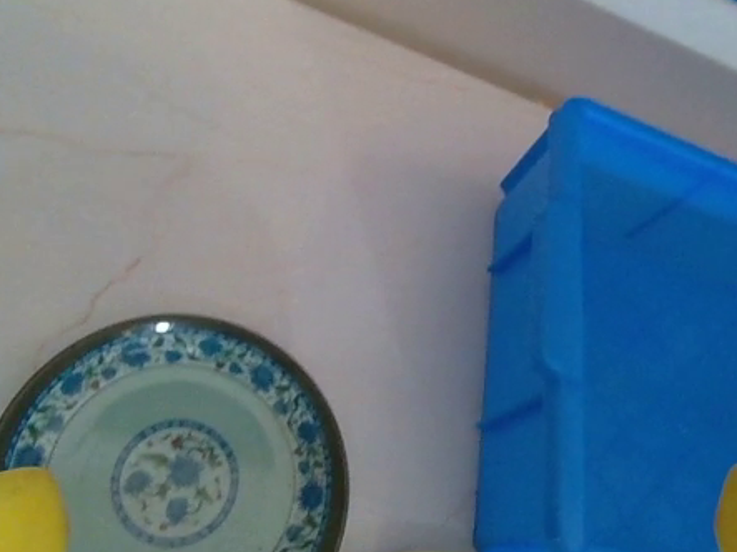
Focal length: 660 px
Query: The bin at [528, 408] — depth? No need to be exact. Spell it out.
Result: Thirty centimetres
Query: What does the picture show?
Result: A round plate with a blue floral pattern and a blue plastic bin sit on a pale, veined surface, with yellow gripper tips at the edges.
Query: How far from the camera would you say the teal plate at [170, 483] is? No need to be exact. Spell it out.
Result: Twenty-nine centimetres
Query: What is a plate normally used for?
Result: It is normally used for serving or holding food.
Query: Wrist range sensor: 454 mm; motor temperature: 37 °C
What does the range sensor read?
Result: The wrist range sensor reads 454 mm.
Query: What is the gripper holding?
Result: Nothing visible
